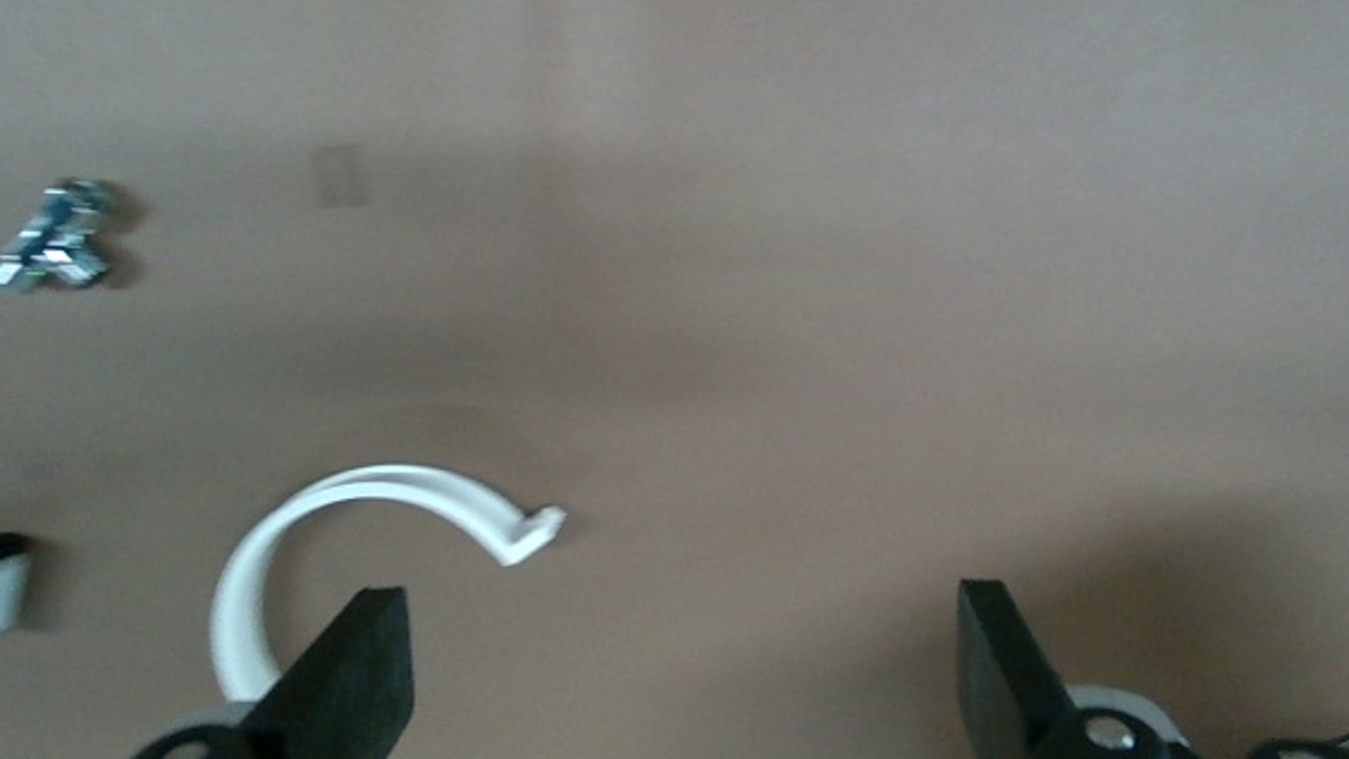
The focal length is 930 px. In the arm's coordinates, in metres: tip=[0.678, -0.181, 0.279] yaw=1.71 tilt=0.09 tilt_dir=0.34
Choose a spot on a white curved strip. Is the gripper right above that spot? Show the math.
White curved strip: pixel (478, 509)
Spot straight below the gripper: (715, 281)
Gap right in the picture ≈ -0.117 m
Gap up in the picture ≈ -0.106 m
Picture right, in the arm's axes = (cos(yaw), sin(yaw)) = (cos(1.71), sin(1.71)) = (-0.139, 0.990)
Picture up, in the arm's axes = (-sin(yaw), cos(yaw)) = (-0.990, -0.139)
Move = gap right * picture right + gap up * picture up = -0.117 * (-0.139, 0.990) + (-0.106) * (-0.990, -0.139) = (0.121, -0.101) m
Goal = tip + move = (0.678, -0.181) + (0.121, -0.101) = (0.799, -0.282) m
Length of the move = sqrt(0.121^2 + (-0.101)^2) = 0.158 m
Lined up (within 0.02 m)? 0.158 >= 0.02, so no
